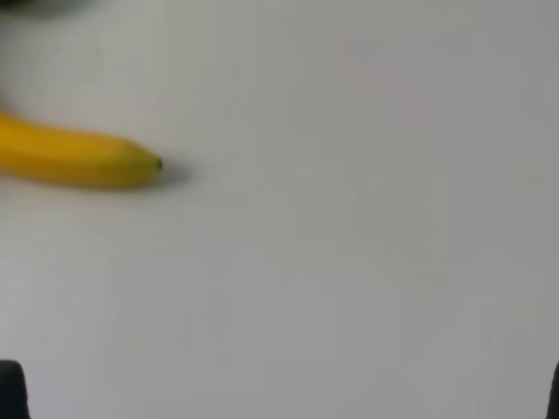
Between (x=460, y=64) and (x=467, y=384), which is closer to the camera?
(x=467, y=384)

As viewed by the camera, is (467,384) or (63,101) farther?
(63,101)

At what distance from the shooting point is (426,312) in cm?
40.6

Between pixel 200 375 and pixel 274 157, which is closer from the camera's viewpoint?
pixel 200 375

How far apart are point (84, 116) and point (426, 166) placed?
23.9cm

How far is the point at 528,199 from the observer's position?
44.4 centimetres

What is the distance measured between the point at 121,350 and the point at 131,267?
0.171ft

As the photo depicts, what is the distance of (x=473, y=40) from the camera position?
50.9 centimetres

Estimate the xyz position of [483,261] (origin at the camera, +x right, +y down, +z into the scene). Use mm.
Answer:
(127, 32, 423)

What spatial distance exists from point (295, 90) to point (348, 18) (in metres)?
0.08

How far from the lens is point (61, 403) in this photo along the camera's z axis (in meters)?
0.38

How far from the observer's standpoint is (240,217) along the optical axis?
43.4 cm

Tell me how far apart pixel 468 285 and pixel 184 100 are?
0.23 metres

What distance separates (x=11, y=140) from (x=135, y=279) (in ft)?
0.38

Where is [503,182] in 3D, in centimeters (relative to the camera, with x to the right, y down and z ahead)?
(14.8, -1.8, 45.0)

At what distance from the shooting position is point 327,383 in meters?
0.39

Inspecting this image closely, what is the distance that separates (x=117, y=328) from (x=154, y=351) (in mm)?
27

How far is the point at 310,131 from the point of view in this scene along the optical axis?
1.531 ft

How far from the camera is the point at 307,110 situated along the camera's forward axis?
0.47 m

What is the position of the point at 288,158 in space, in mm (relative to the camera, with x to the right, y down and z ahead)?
(6, -34, 455)

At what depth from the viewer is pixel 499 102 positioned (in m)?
0.48
